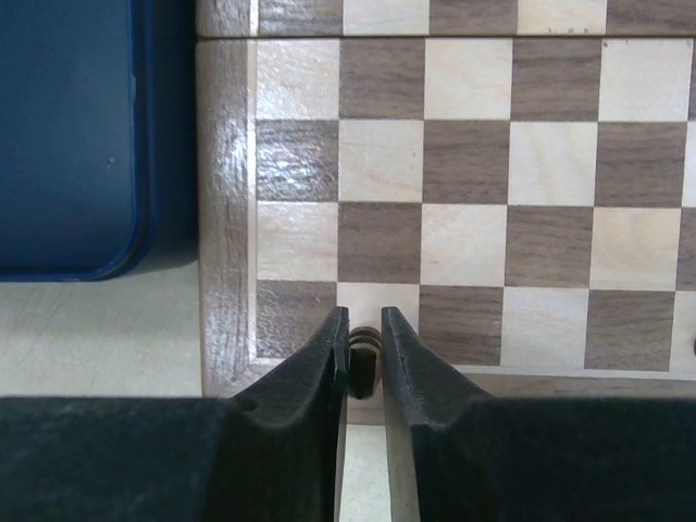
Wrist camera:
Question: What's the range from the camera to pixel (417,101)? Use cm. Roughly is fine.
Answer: 17 cm

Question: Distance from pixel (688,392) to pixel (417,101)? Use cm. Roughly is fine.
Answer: 15 cm

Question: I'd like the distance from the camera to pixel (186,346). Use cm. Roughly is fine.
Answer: 21 cm

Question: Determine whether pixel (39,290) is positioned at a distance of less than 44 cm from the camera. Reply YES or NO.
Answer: YES

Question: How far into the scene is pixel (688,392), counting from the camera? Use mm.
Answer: 165 mm

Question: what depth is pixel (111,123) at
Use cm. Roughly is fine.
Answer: 21 cm

